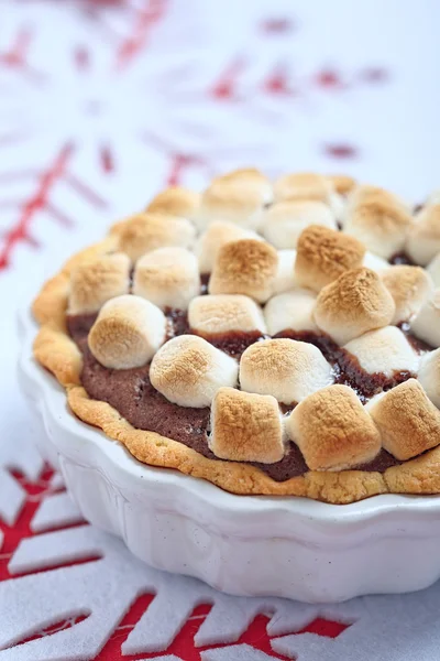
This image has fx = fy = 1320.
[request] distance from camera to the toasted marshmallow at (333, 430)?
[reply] About 43.5cm.
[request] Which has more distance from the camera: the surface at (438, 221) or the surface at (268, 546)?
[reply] That's the surface at (438, 221).
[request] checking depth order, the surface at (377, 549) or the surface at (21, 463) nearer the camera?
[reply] The surface at (377, 549) is closer.
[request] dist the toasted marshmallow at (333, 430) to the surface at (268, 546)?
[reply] Around 4.5cm.
